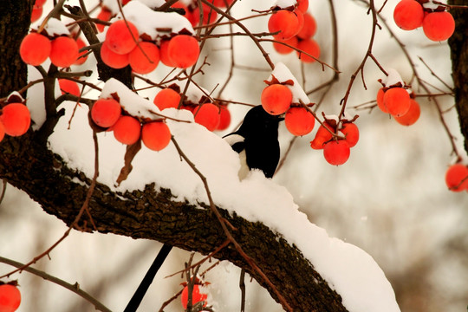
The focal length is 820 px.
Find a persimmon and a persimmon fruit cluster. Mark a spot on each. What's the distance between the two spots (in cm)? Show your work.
Persimmon: pixel (121, 36), depth ≈ 152.5 cm
Persimmon fruit cluster: pixel (146, 50), depth ≈ 156.0 cm
Difference in the image plane ≈ 4.7 cm
Depth difference = 156.0 - 152.5 = 3.5 cm
Straight-line distance = √(difference in the image plane² + depth difference²) = √(4.7² + 3.5²) = 5.9 cm
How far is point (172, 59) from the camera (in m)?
1.557
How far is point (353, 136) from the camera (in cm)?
200.9
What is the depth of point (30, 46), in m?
1.549
